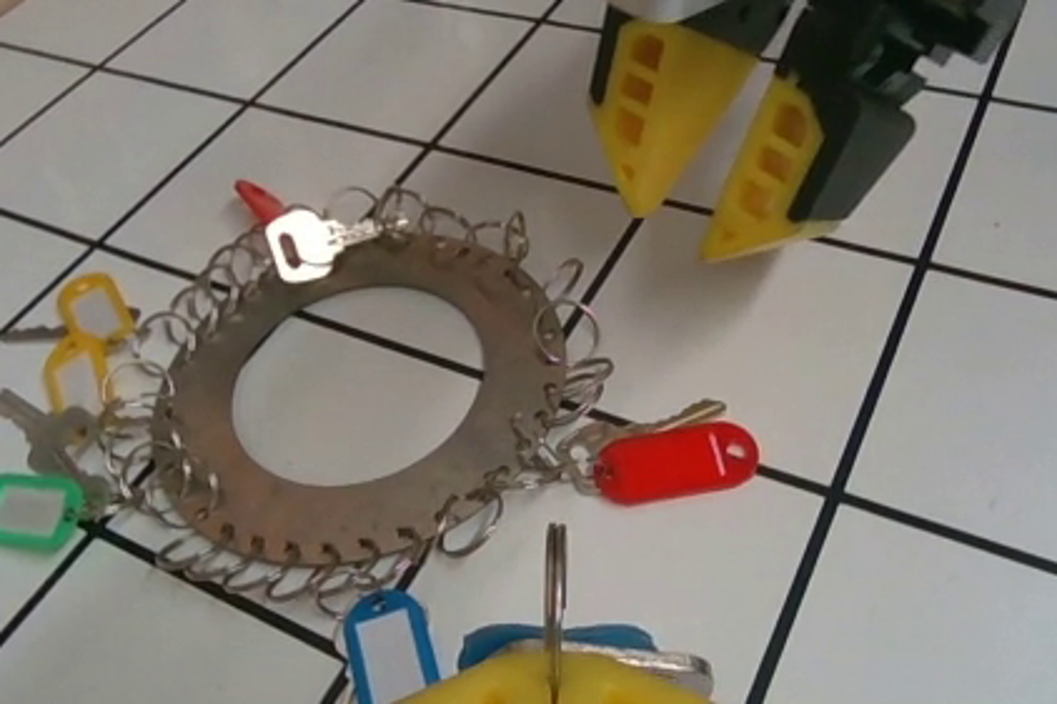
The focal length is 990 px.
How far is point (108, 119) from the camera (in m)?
0.459
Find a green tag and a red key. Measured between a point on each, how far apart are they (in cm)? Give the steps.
Green tag: pixel (21, 512), depth ≈ 31.1 cm
Red key: pixel (710, 457), depth ≈ 28.8 cm
Gap in the image plane ≈ 21.4 cm
Depth gap = 31.1 − 28.8 = 2.3 cm
Total distance = √(gap in the image plane² + depth gap²) = √(21.4² + 2.3²) = 21.5 cm
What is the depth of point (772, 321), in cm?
32.7
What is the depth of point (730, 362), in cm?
31.8
